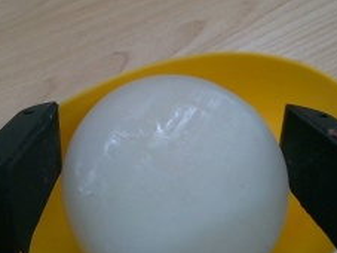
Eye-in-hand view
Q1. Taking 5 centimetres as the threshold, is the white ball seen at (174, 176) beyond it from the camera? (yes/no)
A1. yes

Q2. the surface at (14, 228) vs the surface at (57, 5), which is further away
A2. the surface at (57, 5)

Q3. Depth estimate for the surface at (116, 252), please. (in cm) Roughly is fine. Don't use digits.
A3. seven centimetres

